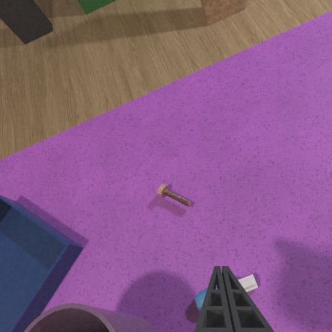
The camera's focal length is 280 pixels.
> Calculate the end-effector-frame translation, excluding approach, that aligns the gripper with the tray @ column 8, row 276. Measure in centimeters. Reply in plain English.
Needs 22.2 centimetres to the left and 8.6 centimetres down to point at the tray.
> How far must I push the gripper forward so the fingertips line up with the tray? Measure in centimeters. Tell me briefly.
About 14.0 centimetres, forward only.
